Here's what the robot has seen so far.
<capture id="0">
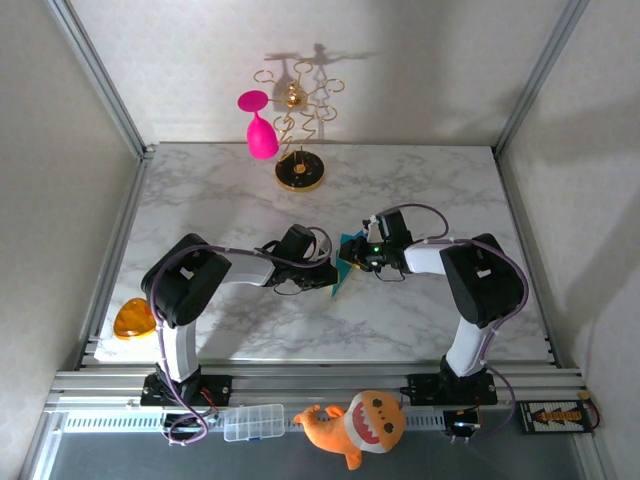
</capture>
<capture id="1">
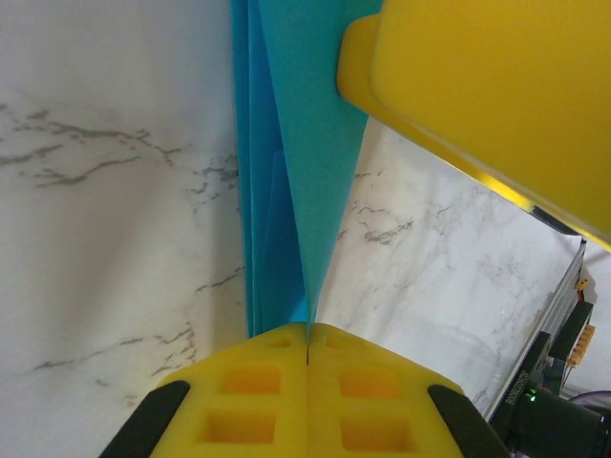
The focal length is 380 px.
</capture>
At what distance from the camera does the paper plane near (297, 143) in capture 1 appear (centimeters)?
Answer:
7.5 cm
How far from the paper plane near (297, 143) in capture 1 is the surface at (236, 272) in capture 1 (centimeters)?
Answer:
3.0 cm
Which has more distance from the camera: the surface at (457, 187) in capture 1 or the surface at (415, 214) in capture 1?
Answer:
The surface at (457, 187) in capture 1
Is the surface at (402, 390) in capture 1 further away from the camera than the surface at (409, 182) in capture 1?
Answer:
Nope
